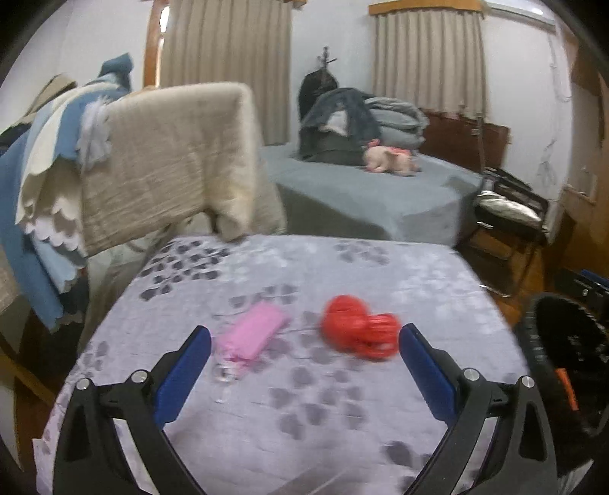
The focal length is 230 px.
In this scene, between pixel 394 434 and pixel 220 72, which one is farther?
pixel 220 72

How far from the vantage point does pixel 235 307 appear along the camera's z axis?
277 millimetres

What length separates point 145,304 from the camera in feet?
0.866

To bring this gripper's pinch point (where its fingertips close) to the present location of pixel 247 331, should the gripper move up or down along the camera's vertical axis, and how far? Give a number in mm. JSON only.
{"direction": "down", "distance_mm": 37}

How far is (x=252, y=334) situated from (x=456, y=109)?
2681 mm

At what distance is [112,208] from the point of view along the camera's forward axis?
1.014ft

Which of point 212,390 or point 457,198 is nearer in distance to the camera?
point 212,390

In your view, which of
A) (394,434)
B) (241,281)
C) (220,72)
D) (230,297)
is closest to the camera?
(394,434)

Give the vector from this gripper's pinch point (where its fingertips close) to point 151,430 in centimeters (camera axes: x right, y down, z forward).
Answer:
(-4.1, 1.1, -9.1)

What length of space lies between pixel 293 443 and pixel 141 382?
148 millimetres

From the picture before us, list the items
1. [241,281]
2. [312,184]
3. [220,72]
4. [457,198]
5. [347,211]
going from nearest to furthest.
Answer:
1. [241,281]
2. [347,211]
3. [312,184]
4. [457,198]
5. [220,72]

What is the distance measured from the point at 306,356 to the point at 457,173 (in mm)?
1880

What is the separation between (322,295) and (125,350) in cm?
26.4

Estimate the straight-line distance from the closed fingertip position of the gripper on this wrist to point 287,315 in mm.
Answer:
146

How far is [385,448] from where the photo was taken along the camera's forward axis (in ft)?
0.453

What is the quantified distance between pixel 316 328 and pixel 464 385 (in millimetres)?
206

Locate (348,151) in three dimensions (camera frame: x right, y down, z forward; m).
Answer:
(0.270, -0.659, 1.304)

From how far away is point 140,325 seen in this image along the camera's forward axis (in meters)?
0.233

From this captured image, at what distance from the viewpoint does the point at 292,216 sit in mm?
962

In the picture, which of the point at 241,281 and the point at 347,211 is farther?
the point at 347,211

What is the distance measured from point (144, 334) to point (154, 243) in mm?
1388

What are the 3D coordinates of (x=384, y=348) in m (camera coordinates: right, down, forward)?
(0.081, 0.090, 0.214)

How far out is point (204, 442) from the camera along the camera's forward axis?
138 millimetres

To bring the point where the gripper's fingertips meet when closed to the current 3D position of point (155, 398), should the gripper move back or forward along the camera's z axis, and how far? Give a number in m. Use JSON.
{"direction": "back", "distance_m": 0.075}

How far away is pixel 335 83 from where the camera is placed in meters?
2.290

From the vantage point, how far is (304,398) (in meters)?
0.184

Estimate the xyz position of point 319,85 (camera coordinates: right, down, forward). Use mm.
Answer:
(175, -2057, 2202)
